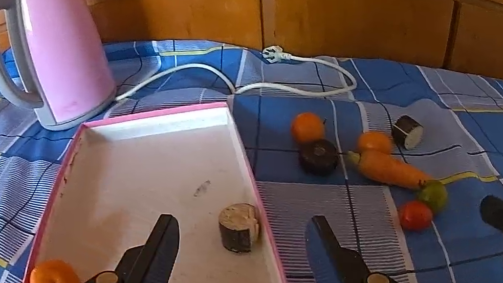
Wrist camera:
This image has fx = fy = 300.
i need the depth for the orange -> 16.7 cm
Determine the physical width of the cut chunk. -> 3.0 cm
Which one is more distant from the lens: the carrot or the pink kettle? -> the pink kettle
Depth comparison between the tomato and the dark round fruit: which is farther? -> the dark round fruit
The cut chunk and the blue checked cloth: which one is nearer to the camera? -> the cut chunk
